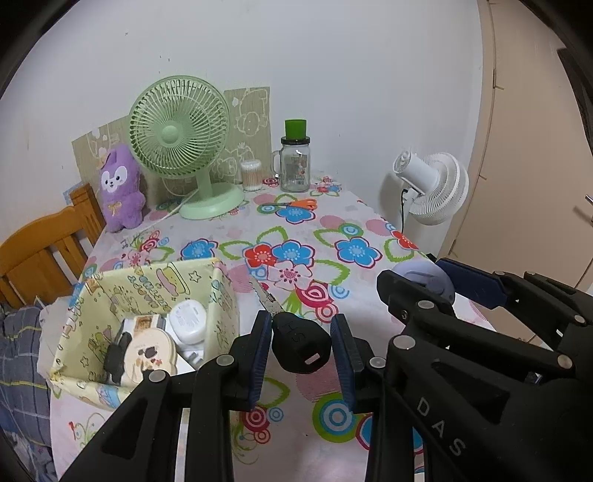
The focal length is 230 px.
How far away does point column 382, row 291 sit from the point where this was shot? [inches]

4.9 inches

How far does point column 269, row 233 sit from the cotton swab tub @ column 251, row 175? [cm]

22.7 centimetres

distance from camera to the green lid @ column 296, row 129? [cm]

47.6 centimetres

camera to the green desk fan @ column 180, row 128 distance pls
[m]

0.313 metres

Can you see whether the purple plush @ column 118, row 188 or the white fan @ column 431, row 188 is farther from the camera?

The white fan

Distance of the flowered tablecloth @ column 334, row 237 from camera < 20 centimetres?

No

